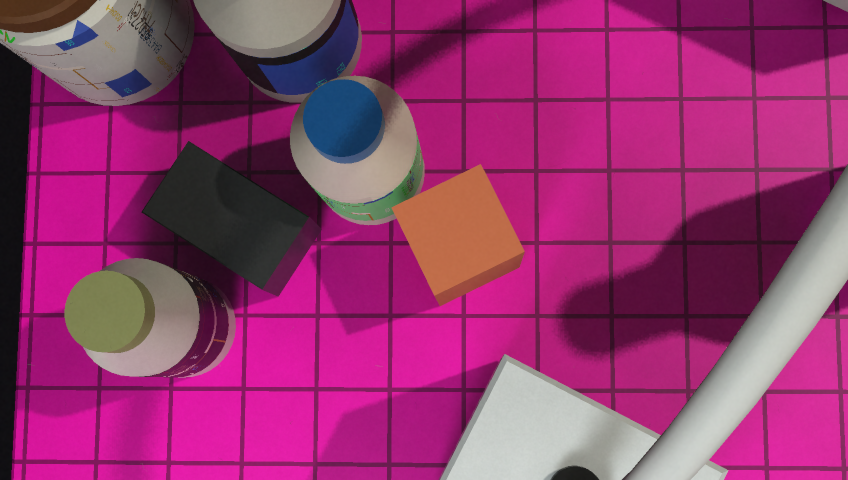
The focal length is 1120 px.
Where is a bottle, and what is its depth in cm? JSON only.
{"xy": [358, 148], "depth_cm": 41.9}
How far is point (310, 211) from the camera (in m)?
0.527
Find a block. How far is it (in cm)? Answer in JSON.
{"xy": [460, 235], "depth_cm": 45.8}
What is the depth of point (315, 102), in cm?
42.2
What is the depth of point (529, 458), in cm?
40.1
